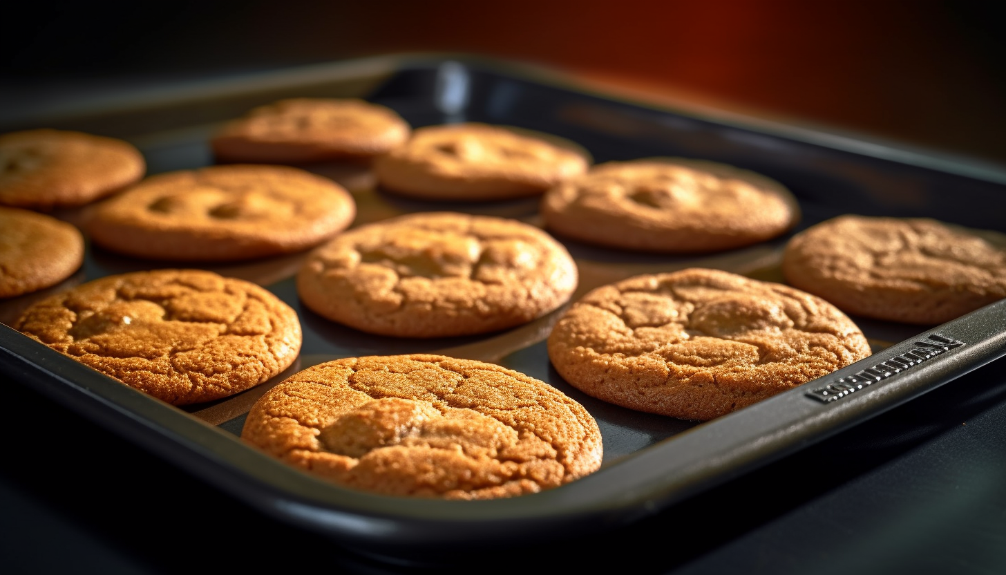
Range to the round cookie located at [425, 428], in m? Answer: 0.309 metres
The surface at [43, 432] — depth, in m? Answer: 0.328 metres
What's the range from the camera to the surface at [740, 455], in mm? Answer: 277 millimetres
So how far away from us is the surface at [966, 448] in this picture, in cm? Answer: 32.5 centimetres
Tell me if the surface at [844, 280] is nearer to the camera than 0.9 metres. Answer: yes
